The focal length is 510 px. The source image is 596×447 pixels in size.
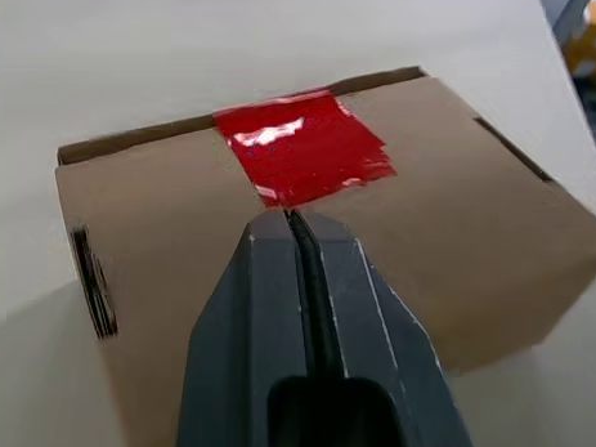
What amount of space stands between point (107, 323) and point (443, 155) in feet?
0.385

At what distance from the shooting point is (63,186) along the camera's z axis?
143mm

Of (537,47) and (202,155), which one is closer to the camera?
(202,155)

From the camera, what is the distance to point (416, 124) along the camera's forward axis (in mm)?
181

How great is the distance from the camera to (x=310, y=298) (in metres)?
0.068

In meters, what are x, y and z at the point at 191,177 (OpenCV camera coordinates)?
(-0.032, -0.014, 0.150)

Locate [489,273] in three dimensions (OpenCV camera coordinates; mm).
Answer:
(50, 13, 140)

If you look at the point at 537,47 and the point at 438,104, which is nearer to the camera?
the point at 438,104

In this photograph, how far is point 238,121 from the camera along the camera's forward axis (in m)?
0.170

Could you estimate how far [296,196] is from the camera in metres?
0.150

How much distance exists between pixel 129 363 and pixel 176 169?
0.209 feet

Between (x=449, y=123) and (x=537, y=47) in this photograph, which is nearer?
(x=449, y=123)

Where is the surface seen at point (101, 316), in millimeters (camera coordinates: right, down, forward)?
(-45, 21, 115)

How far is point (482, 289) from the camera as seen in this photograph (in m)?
0.136

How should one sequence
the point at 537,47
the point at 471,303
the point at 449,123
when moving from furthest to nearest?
the point at 537,47, the point at 449,123, the point at 471,303

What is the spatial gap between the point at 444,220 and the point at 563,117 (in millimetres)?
193

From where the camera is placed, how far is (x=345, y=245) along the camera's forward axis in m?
0.077

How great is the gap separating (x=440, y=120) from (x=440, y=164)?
0.024 metres

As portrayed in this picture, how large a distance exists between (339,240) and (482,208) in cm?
9.3

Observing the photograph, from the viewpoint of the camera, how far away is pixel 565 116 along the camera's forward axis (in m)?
0.301

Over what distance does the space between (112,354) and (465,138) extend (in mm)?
133

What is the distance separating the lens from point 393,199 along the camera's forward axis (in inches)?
6.10

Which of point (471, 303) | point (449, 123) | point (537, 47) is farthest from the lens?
point (537, 47)
